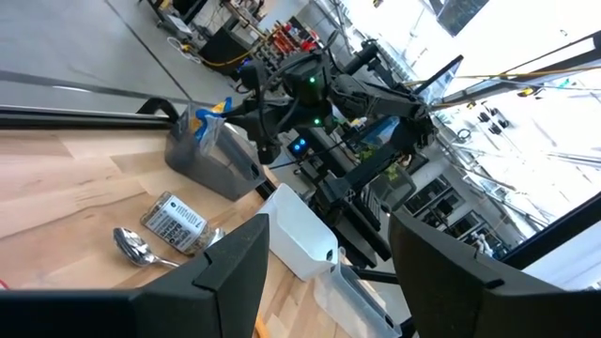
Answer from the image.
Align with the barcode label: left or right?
left
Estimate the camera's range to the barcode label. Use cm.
~41.6 centimetres
